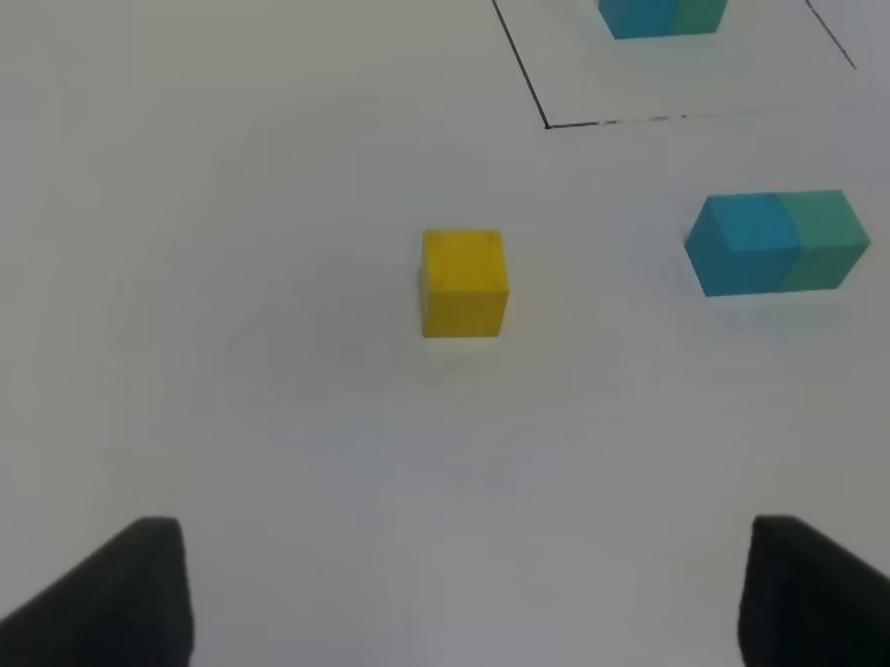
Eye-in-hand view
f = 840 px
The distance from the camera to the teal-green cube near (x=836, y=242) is 45 cm.
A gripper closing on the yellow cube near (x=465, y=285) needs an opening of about 4 cm.
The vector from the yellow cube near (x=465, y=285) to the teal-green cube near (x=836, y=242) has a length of 20 cm.
